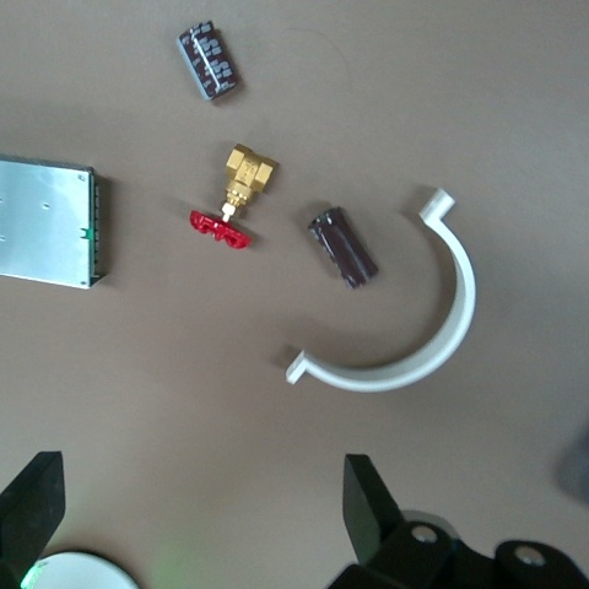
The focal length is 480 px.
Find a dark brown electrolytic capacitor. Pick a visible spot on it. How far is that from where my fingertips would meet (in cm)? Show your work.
Where the fingertips would meet: at (203, 479), depth ≈ 16.4 cm
Dark brown electrolytic capacitor: at (331, 230), depth ≈ 37.2 cm
Forward = object depth − fingertip depth = 37.2 − 16.4 = 20.8 cm
Right of the fingertips ≈ 8.7 cm
Down from the fingertips ≈ -11.7 cm
Distance = √(forward² + right² + down²) = √(20.8² + 8.7² + (-11.7)²) = 25.4 cm
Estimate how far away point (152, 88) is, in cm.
37.5
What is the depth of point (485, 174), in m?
0.359
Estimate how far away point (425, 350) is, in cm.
41.0
